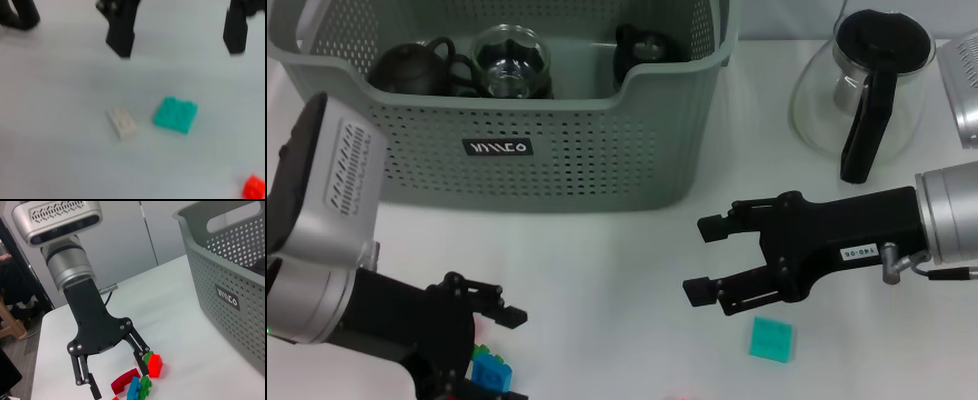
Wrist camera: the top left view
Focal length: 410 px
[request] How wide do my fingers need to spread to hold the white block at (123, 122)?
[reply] about 1.9 cm
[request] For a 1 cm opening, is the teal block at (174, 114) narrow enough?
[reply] no
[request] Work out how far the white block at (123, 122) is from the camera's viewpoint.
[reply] about 33.9 cm
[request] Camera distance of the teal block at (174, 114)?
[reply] about 34.7 cm
